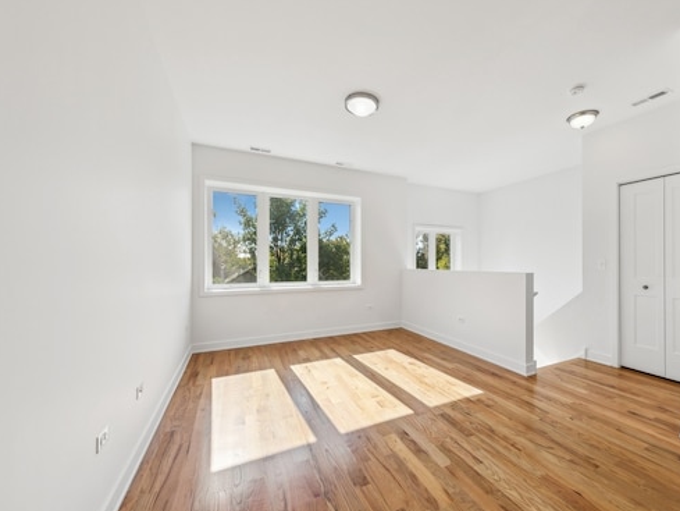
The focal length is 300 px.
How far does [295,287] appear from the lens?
4632mm

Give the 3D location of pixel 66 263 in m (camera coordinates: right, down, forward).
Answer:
(-0.96, 0.03, 1.25)

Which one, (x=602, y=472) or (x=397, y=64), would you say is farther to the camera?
(x=397, y=64)

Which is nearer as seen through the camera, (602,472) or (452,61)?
(602,472)

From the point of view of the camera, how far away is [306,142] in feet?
12.7

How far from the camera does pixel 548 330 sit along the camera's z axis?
4.32 metres

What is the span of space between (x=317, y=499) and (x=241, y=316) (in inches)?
119

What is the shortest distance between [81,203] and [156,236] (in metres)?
1.08

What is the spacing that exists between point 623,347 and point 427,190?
13.1 ft

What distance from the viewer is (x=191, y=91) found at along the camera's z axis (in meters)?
2.90

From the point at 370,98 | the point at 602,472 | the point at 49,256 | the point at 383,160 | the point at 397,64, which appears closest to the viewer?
the point at 49,256

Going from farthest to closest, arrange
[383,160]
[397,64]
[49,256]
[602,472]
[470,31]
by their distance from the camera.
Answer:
[383,160], [397,64], [470,31], [602,472], [49,256]

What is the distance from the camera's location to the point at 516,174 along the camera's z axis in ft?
15.9

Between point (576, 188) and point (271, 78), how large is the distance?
14.9 ft

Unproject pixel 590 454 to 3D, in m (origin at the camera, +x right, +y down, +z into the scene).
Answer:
(1.53, 1.21, 1.60)

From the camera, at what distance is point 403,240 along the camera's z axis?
5221 millimetres

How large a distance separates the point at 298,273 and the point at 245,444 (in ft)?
9.43

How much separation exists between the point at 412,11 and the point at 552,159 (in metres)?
3.52

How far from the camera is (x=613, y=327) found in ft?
9.52

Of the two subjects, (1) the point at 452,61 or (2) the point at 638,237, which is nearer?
(1) the point at 452,61

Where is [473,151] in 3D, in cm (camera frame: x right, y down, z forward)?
(187, -142, 393)

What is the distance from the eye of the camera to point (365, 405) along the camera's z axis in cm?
245

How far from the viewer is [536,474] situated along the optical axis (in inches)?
59.1
